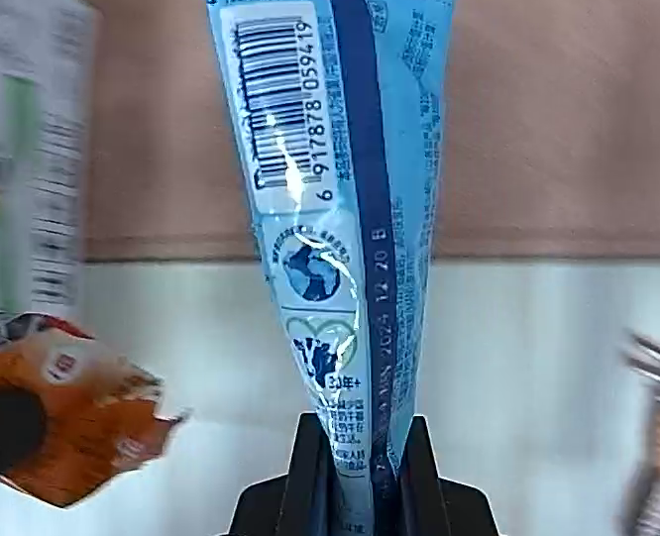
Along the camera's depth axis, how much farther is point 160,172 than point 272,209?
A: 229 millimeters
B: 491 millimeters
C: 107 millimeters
A
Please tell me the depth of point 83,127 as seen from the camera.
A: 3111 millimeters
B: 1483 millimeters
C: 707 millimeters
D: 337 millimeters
D
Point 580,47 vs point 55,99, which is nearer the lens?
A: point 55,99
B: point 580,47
B
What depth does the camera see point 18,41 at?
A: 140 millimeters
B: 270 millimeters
B
